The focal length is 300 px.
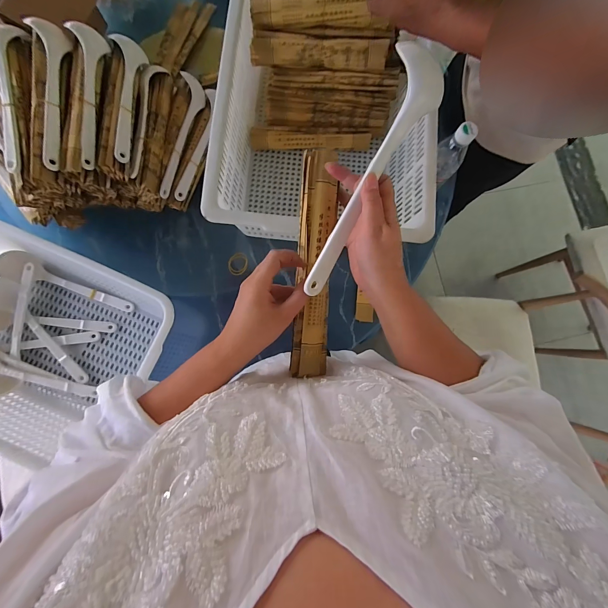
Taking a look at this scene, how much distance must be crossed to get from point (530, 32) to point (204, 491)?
0.882 m

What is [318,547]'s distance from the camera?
16.8 centimetres

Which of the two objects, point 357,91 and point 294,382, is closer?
point 294,382

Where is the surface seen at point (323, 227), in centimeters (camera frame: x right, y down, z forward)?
(2.3, -8.8, 34.9)

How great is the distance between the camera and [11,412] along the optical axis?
579 millimetres

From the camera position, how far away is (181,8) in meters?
0.764

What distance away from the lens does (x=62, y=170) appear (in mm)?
484

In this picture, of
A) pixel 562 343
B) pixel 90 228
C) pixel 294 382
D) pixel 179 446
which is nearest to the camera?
pixel 179 446

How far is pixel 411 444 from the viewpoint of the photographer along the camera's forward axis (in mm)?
227

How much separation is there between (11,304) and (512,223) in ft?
6.512

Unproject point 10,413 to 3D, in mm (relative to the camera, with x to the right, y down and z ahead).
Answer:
(-562, 209, 578)

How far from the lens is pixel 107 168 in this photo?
0.508m

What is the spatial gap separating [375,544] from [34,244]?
762 millimetres

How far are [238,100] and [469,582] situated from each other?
0.741m

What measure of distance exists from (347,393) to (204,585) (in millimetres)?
171

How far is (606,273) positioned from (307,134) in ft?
3.893

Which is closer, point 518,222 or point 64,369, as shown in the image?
point 64,369

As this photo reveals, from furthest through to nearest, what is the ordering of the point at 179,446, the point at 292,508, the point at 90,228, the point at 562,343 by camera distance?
the point at 562,343
the point at 90,228
the point at 179,446
the point at 292,508

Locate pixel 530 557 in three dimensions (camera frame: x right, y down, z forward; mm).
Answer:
(122, 136, 162)

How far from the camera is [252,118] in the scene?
692mm

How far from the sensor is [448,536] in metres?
0.173

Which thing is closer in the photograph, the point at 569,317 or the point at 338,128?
the point at 338,128

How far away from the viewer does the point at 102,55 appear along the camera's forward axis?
1.759ft
